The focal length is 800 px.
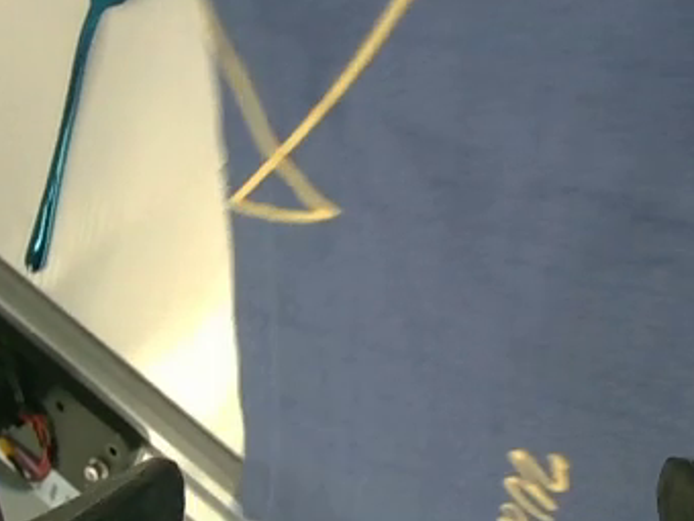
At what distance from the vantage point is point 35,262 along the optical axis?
436 millimetres

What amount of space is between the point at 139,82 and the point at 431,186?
138 millimetres

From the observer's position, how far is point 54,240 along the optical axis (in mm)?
422

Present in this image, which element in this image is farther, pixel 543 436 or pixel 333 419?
pixel 333 419

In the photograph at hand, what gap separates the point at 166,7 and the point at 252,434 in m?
0.20

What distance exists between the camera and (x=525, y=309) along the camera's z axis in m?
0.29

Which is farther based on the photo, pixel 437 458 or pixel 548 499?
pixel 437 458

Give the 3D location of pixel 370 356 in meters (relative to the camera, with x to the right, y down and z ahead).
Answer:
(0.010, 0.041, 0.341)

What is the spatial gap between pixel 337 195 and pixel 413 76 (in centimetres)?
5.8

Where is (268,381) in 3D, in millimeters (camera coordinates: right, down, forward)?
(-36, 57, 378)

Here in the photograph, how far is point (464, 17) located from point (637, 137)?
68mm

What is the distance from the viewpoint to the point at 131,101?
36.1 cm

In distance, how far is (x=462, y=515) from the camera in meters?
0.35

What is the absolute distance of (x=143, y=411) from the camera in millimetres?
439

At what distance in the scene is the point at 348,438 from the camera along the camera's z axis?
0.37 metres

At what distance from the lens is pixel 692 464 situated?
0.418ft

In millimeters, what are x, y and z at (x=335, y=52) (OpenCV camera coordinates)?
(-3, -73, 297)

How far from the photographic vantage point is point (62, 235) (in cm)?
41.8

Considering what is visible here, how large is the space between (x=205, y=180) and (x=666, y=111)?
0.19 metres

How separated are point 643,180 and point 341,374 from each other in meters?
0.16

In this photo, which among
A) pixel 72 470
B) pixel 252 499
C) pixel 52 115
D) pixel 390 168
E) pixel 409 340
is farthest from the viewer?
pixel 72 470

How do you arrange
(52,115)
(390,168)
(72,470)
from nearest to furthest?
(390,168) → (52,115) → (72,470)

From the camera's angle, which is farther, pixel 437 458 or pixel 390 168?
pixel 437 458
